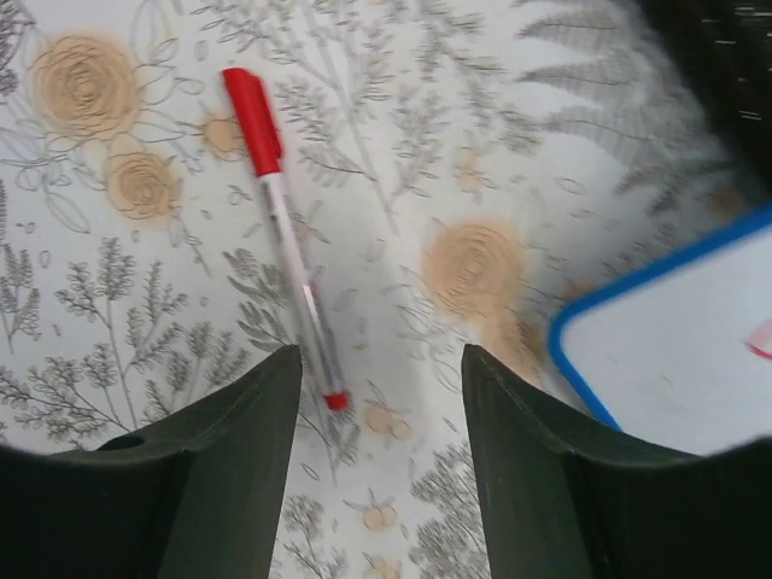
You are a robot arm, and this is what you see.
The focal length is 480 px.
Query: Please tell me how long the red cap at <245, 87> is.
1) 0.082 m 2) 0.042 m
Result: 2) 0.042 m
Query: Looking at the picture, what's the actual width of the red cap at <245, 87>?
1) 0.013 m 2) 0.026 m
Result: 1) 0.013 m
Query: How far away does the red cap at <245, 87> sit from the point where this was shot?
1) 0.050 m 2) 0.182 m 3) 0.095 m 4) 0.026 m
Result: 2) 0.182 m
